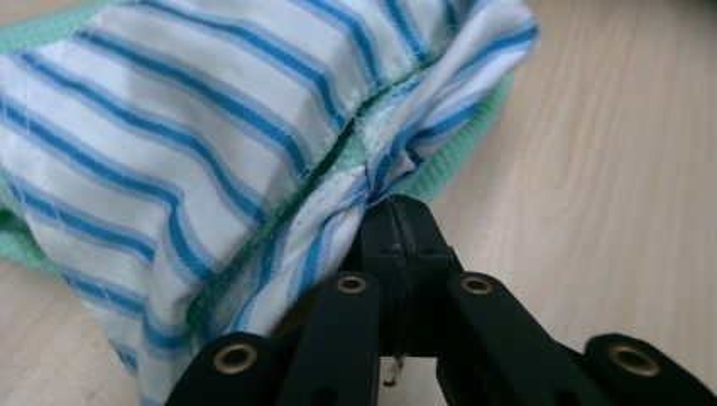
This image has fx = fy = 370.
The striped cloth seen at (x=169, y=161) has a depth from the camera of 8.6 centimetres.
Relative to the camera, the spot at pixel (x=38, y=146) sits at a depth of 8.3 centimetres.
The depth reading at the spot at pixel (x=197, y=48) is 8.4 centimetres.
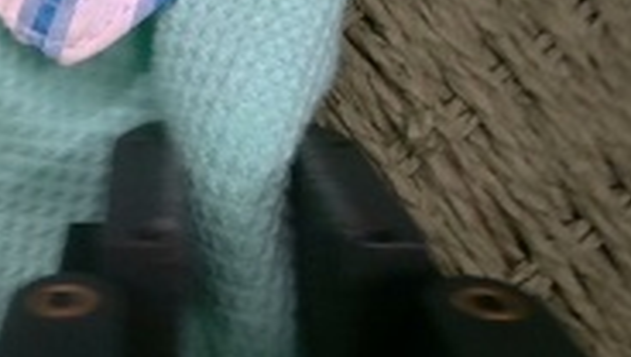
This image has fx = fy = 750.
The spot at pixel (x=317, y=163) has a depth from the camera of 9.2 centimetres.
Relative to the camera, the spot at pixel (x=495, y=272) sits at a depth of 13.4 centimetres.
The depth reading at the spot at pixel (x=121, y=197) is 8.2 centimetres.
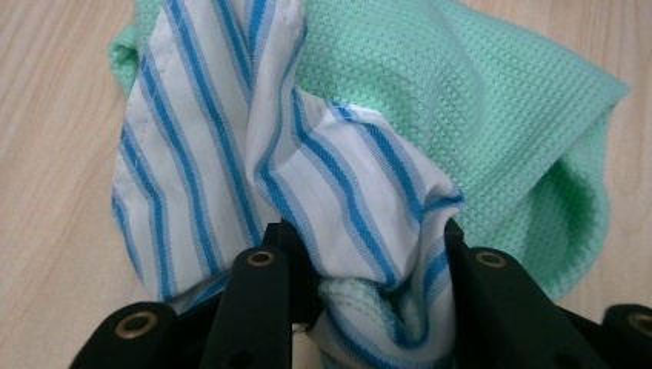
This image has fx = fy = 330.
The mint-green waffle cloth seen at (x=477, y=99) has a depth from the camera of 9.2 centimetres.
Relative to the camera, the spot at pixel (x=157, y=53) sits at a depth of 8.4 centimetres.
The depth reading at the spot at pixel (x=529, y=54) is 9.4 centimetres.
